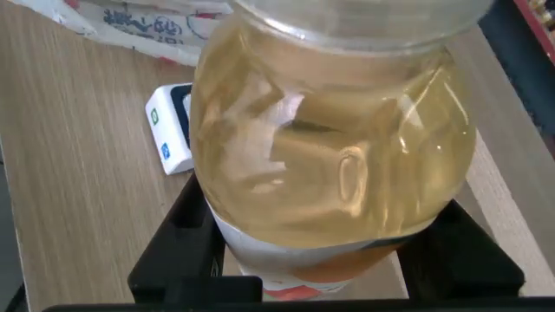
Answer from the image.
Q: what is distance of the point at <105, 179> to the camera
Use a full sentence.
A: The point at <105, 179> appears at a camera distance of 0.31m.
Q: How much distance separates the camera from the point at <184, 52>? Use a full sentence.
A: The distance between the lens and the point at <184, 52> is 0.37m.
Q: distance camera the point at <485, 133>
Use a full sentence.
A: From the lens, the point at <485, 133> is about 0.24m away.
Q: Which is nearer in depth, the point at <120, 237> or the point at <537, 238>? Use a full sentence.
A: Of the point at <120, 237> and the point at <537, 238>, the camera is closer to the point at <537, 238>.
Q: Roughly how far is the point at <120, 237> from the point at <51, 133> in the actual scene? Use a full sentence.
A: The 3D distance between the point at <120, 237> and the point at <51, 133> comes to 0.14m.
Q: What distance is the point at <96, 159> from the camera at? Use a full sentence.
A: The point at <96, 159> has a depth from the camera of 0.32m.
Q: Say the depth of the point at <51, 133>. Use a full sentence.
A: Seen from the camera, the point at <51, 133> lies at a depth of 0.30m.
